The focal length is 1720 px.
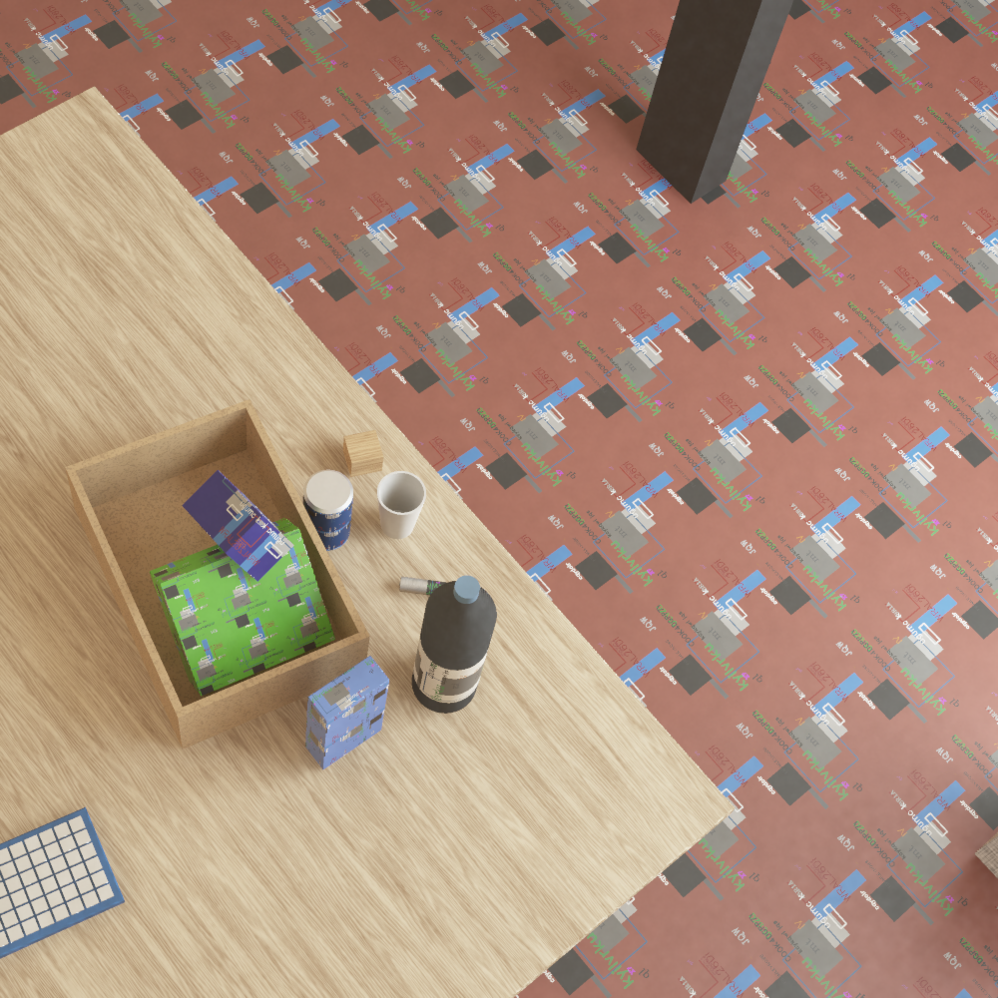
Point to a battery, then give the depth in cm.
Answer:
(418, 585), 233.5 cm

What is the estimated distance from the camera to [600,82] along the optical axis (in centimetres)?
360.8

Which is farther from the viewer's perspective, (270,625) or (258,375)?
(258,375)

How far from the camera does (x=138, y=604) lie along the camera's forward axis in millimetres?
2294

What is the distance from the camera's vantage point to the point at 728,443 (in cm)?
323.9

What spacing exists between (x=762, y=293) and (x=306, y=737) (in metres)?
1.601

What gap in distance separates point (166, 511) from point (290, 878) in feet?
1.773

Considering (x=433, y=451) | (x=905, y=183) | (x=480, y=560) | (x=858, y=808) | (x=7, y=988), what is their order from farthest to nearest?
1. (x=905, y=183)
2. (x=433, y=451)
3. (x=858, y=808)
4. (x=480, y=560)
5. (x=7, y=988)

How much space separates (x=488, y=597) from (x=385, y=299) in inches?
52.16

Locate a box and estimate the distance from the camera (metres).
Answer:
(241,613), 2.194 metres

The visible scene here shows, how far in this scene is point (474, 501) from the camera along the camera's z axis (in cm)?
312.1

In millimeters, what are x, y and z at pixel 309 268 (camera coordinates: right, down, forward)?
(-364, -443, 3310)

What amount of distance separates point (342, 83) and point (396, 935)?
198.0cm

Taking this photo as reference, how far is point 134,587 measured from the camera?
2.305 m

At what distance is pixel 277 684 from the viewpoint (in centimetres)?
217.5

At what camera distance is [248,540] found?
2149 mm

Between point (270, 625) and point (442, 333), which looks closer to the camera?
point (270, 625)

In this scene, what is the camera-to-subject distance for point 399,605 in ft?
7.679

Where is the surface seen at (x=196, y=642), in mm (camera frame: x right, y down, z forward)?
(-384, 182, 2178)
